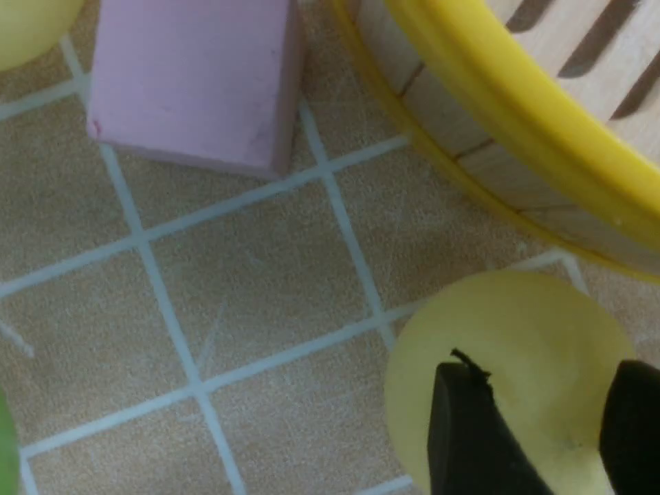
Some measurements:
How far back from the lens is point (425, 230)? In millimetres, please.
About 154 millimetres.
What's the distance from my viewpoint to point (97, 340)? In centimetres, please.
About 15.1 centimetres.
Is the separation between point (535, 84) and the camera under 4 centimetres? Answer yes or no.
No.
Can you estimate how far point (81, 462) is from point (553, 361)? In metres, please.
About 0.113 metres.
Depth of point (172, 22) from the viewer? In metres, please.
About 0.116 metres.
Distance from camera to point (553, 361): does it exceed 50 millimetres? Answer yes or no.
Yes.
